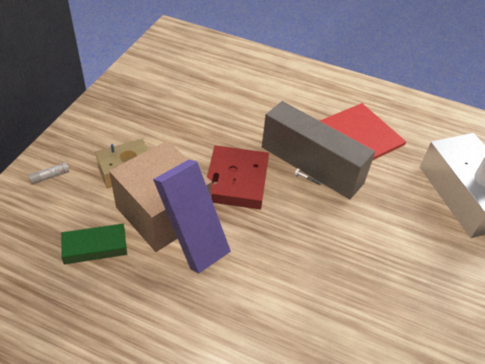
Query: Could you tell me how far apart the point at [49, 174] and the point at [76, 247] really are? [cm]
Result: 13
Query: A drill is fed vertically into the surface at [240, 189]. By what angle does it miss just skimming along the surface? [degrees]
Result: 90
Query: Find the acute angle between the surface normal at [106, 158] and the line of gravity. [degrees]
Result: 0
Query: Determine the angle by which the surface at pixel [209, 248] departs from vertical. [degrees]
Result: 33
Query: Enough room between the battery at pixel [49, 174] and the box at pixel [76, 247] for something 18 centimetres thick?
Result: No.
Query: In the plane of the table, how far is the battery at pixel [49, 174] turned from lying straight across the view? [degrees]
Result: 31
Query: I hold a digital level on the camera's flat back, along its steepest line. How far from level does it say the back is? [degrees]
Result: 42
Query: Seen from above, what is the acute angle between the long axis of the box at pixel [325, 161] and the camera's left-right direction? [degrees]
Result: 38
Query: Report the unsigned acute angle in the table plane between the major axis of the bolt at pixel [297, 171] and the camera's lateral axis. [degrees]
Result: 32
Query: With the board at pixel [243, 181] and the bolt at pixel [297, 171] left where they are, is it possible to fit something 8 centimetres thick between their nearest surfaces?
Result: No.
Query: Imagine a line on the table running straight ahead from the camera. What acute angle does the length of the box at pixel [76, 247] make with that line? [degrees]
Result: 73
